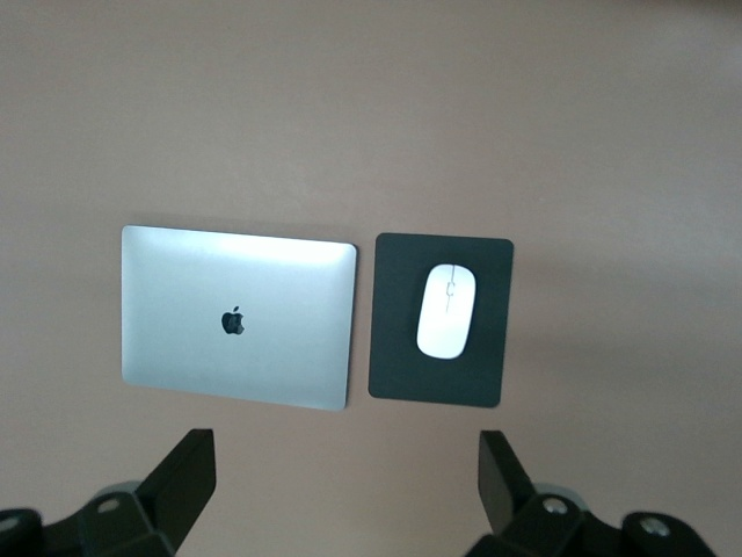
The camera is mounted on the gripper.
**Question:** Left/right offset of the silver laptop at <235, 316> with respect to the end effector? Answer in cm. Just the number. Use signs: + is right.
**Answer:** -16.7

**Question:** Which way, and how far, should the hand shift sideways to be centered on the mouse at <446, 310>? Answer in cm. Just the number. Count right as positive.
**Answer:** 9.5

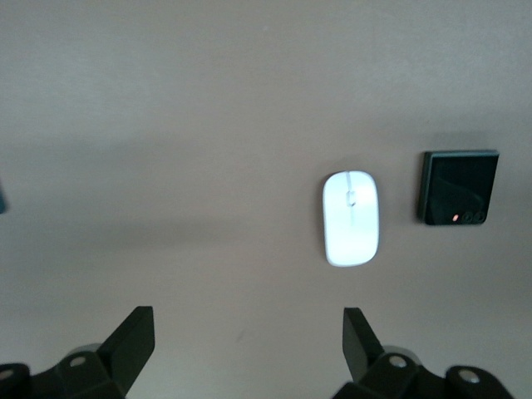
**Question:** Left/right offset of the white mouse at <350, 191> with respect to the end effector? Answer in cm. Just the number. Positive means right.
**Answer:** 9.6

